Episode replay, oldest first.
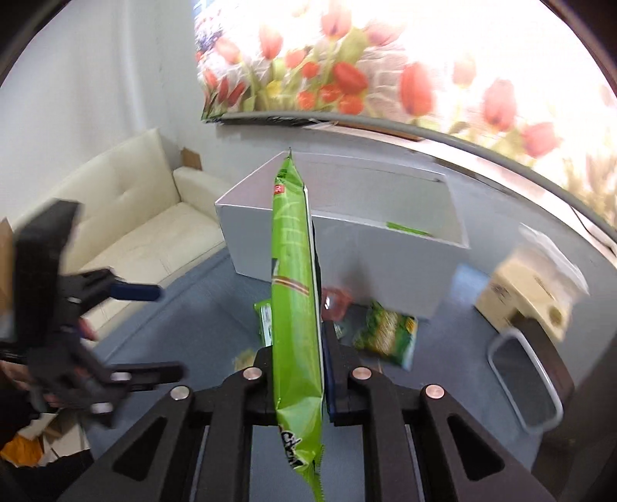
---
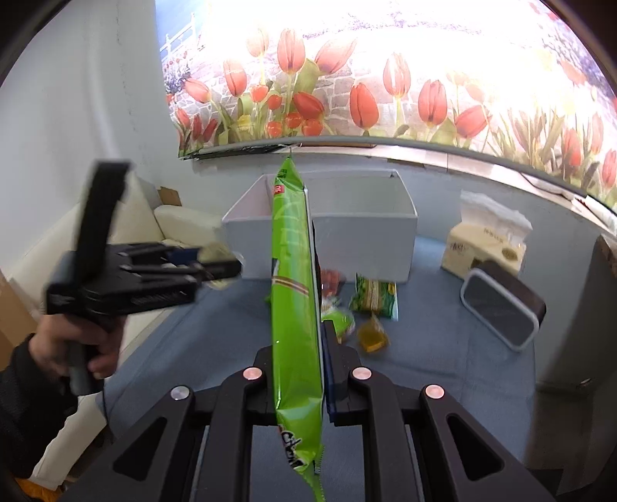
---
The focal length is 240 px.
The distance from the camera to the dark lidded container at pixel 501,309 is 9.1 inches.
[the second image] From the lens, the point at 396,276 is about 13.9 inches away.
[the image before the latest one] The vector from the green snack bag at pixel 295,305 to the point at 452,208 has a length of 10.7 inches.
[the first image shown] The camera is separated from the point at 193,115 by 32.1 inches.
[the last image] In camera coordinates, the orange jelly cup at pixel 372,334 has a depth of 10.6 inches.
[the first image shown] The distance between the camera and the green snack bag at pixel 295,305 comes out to 3.1 inches.
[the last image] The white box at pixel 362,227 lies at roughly 12.1 inches from the camera.
